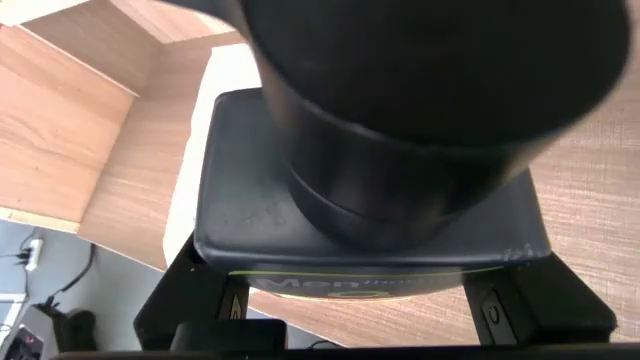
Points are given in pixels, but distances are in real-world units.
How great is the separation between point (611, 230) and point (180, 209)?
49.2cm

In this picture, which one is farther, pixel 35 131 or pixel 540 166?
pixel 35 131

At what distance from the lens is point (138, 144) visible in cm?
67.8

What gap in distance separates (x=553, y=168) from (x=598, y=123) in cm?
6.2

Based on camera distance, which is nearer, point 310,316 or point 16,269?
point 310,316

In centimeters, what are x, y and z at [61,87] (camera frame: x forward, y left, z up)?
(62.8, 50.5, 17.3)

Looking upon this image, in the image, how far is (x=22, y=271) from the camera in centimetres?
204.6

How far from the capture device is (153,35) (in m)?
0.749

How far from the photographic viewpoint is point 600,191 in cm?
30.7

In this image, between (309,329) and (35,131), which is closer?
(309,329)

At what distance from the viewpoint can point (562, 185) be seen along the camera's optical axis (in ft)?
1.058

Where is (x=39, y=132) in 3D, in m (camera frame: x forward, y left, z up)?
(0.611, 0.533, 0.083)

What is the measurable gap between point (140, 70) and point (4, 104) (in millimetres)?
253

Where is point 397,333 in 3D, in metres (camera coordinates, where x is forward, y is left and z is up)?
(0.346, -0.082, -0.168)

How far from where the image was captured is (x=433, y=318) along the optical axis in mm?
335

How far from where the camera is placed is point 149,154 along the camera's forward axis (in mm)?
648

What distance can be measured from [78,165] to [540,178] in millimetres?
807

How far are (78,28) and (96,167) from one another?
0.914ft

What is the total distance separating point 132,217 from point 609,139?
0.706 m

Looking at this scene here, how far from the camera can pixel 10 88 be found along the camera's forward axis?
1.858ft

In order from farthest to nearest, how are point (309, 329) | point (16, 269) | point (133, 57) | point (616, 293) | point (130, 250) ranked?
point (16, 269) > point (133, 57) > point (130, 250) > point (309, 329) > point (616, 293)

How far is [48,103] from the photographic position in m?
0.615

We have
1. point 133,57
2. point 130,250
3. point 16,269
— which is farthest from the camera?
point 16,269
